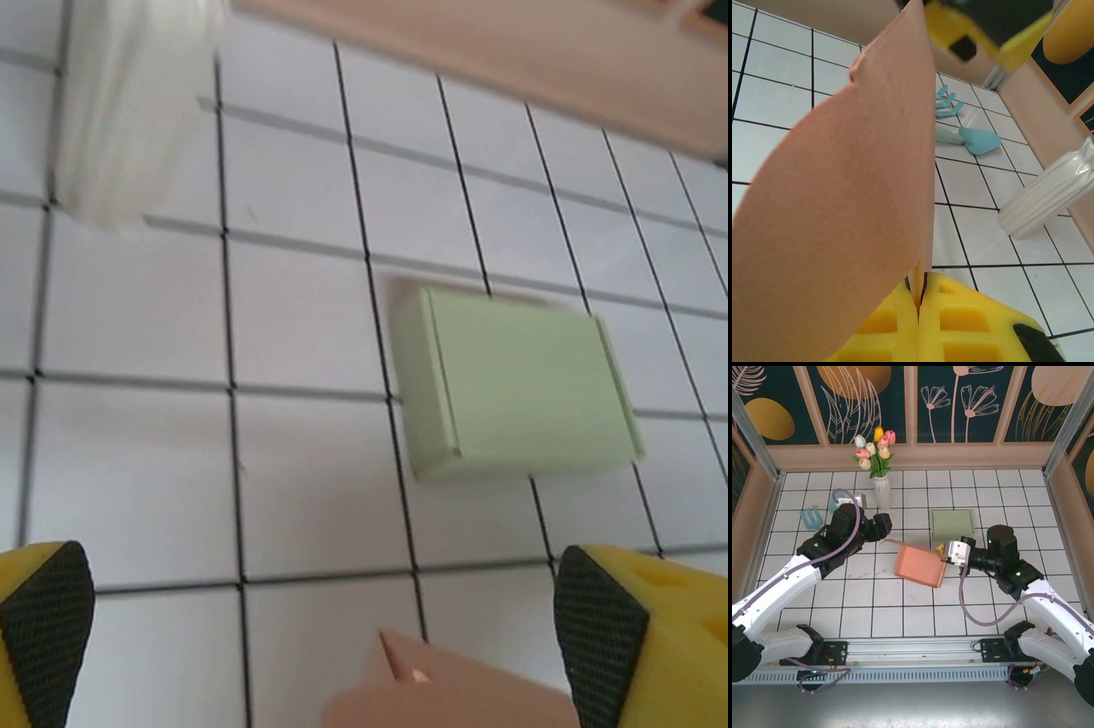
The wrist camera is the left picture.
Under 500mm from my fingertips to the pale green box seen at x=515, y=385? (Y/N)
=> Y
